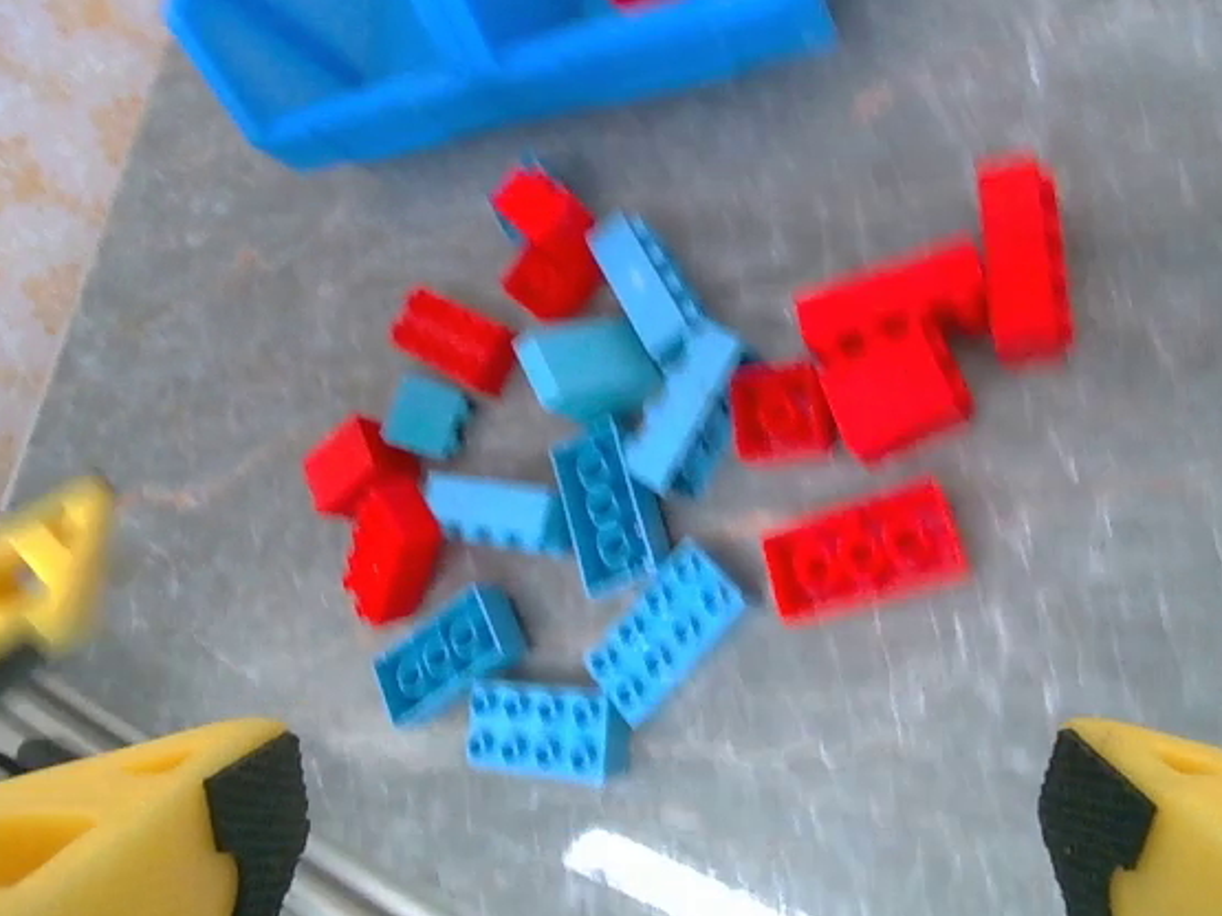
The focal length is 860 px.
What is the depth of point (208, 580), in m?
0.467
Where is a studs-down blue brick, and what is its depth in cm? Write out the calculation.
Location: (472, 639)
Endpoints: (383, 696), (514, 610)
Size in the image = sqrt((514 - 383)**2 + (696 - 610)**2) = 157 px
True size ~ 6.9 cm
Depth = focal length * true size / size in the image = 860 * 6.9 / 157 = 37.8 cm
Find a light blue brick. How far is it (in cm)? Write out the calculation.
Location: (692, 604)
Endpoints: (610, 701), (719, 568)
Size in the image = sqrt((719 - 610)**2 + (701 - 568)**2) = 172 px
True size ~ 6.4 cm
Depth = focal length * true size / size in the image = 860 * 6.4 / 172 = 32.0 cm
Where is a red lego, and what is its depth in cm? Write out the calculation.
Location: (892, 544)
Endpoints: (771, 580), (954, 525)
Size in the image = sqrt((954 - 771)**2 + (580 - 525)**2) = 191 px
True size ~ 6.4 cm
Depth = focal length * true size / size in the image = 860 * 6.4 / 191 = 28.8 cm
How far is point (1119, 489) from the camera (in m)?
0.276
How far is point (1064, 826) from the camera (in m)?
0.089
